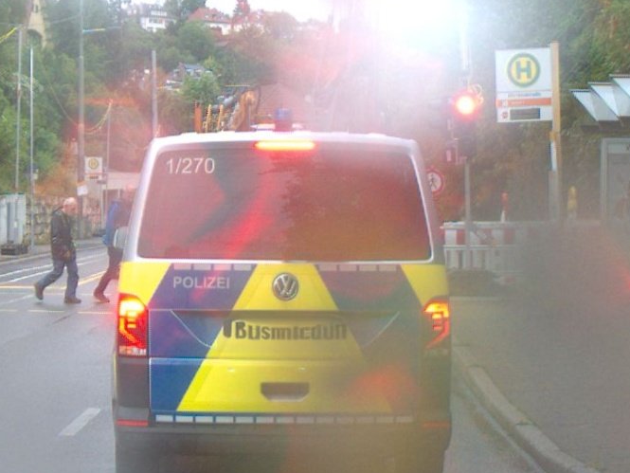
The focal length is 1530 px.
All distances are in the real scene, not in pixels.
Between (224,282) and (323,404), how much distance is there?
783 mm

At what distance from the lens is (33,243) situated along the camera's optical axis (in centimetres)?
4687

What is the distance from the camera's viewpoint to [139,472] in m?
7.91

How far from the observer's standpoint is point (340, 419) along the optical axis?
25.9 ft

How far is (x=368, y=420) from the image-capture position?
26.0 feet

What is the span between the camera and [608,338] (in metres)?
16.7

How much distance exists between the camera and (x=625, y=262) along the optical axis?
20.2 metres

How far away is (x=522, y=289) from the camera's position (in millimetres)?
24612

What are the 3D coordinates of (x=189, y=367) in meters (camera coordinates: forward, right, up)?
(7.89, -0.65, -0.64)

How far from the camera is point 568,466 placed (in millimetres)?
9010

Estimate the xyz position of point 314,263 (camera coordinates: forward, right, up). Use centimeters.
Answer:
(788, -1, -14)

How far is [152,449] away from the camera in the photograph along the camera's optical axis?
7.76m

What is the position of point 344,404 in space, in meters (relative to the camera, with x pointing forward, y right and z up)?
(7.91, 0.15, -0.82)
